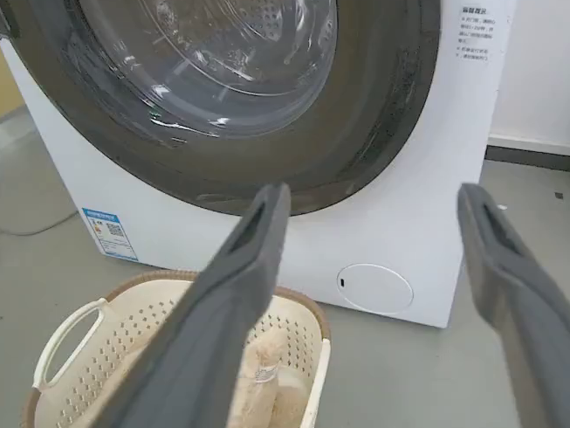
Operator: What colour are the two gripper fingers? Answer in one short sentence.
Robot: The gripper fingers are grey.
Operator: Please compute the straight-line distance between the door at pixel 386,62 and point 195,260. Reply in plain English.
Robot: As the crow flies, the door at pixel 386,62 to point 195,260 is 0.487 m.
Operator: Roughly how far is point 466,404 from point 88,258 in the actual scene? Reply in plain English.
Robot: From point 466,404 to point 88,258 it is 0.711 m.
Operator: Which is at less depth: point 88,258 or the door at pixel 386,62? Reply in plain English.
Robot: Weighing point 88,258 against the door at pixel 386,62 for camera distance, the nearer is the door at pixel 386,62.
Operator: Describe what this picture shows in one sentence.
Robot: A two-fingered gripper reaches towards a white front-loading washing machine, with a cream-coloured plastic basket holding some beige items on the grey floor in front of it.
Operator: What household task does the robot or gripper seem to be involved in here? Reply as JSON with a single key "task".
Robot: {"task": "doing laundry"}
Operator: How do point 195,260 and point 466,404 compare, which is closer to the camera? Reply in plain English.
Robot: Weighing point 195,260 against point 466,404 for camera distance, the nearer is point 466,404.
